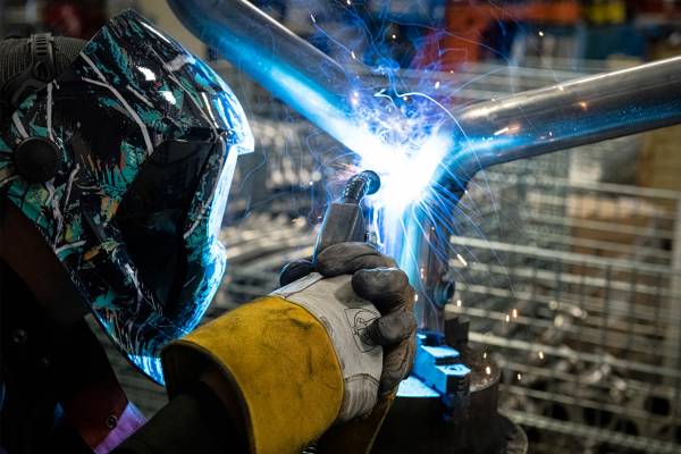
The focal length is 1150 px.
How far from the helmet adjustment knob @ (36,159) is the spot at (108,203)? Use centimetres. Roughly is fine.
=> 9 cm
Work out how far the helmet adjustment knob is from the camera's viewpoint. Use centimetres. Roughly is fine.
=> 106 cm
Camera distance of the spot at (108,203)? Use centimetres. Roughly is fine.
=> 112 cm
What is the distance between the camera and the spot at (394,319)? Use centimetres. Roughly is fine.
=> 102 cm
I want to know how far the spot at (145,187) is from the camera. Use centimetres. Roughly is fine.
=> 114 cm
depth of the spot at (408,224)
Use centimetres. Roughly is fine.
=> 116 cm
How far from the spot at (394,319) is the spot at (408,224)? Use centimetres. Roughly is fine.
=> 16 cm
